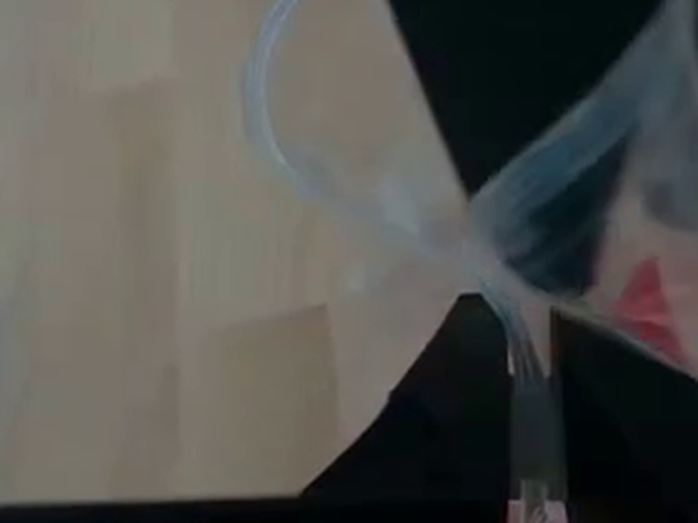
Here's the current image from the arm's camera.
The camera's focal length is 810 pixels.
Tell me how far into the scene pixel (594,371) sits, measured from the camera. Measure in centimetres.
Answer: 8.1
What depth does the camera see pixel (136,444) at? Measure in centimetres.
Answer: 23.3
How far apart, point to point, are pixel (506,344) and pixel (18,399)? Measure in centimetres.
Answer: 19.3
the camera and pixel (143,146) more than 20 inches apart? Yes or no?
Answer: no
